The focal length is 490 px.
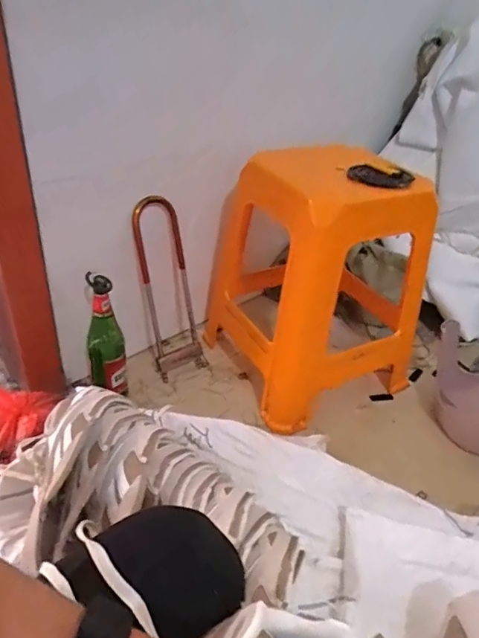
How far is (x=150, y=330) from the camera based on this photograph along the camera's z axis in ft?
3.796

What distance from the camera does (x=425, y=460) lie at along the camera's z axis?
97.6 cm

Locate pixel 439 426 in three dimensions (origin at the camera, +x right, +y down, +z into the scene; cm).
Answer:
(41.8, 22.5, 102.5)

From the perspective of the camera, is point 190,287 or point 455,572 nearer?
point 455,572

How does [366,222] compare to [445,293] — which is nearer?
[366,222]

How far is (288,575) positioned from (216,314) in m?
0.758

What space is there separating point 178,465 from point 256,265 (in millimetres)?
651

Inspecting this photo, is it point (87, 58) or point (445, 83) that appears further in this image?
point (445, 83)

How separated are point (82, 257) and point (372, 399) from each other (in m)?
0.689

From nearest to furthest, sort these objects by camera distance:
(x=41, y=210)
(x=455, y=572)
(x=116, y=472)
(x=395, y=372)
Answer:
(x=116, y=472)
(x=455, y=572)
(x=41, y=210)
(x=395, y=372)

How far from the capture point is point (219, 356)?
115.4 centimetres

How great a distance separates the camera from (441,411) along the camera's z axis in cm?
102.2

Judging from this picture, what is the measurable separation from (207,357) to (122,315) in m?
0.217

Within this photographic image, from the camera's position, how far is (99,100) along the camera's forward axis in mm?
833

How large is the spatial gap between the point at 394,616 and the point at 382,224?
0.592m

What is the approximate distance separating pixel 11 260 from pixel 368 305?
0.849m

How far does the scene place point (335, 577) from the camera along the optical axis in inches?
27.13

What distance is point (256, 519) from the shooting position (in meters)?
0.575

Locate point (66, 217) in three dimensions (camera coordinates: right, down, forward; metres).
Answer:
(-0.344, -0.202, 0.973)

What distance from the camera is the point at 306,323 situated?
89.9 cm

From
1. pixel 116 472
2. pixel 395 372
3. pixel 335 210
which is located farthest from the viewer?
pixel 395 372

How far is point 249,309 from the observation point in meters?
1.351

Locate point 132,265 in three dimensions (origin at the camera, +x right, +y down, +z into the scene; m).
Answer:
(-0.230, -0.114, 1.048)
